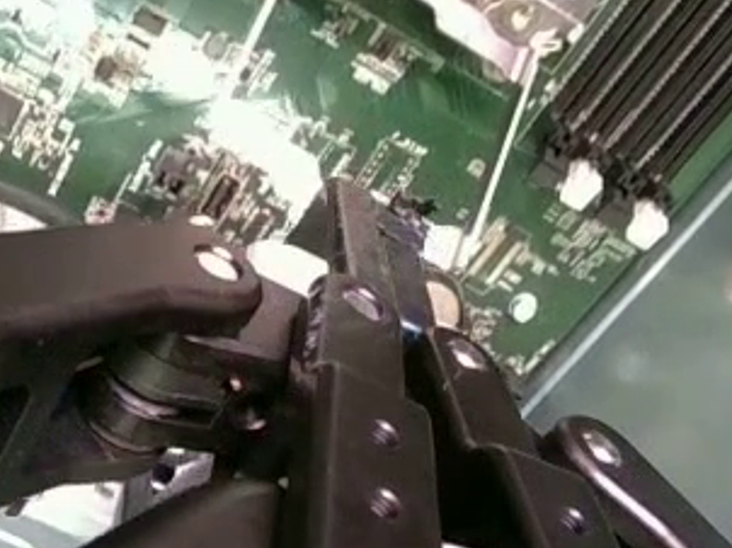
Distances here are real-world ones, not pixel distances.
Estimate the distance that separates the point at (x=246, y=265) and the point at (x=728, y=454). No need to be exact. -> approximately 129 mm
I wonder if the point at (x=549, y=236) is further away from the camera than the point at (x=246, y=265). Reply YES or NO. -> YES
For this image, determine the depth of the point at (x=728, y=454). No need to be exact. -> approximately 202 mm
